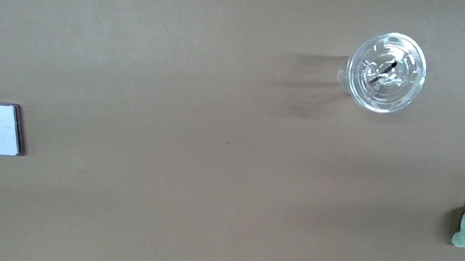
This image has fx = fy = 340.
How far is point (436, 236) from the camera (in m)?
0.638
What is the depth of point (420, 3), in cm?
53.1
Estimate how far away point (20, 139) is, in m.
0.563
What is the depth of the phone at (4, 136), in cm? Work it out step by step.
Real size ≈ 8.6 cm
Edge pixels: (4, 103), (4, 155)
Size in pixels = 155 - 103 = 52 px
Distance = focal length * real size / size in pixels = 340 * 8.6 / 52 = 56.2 cm
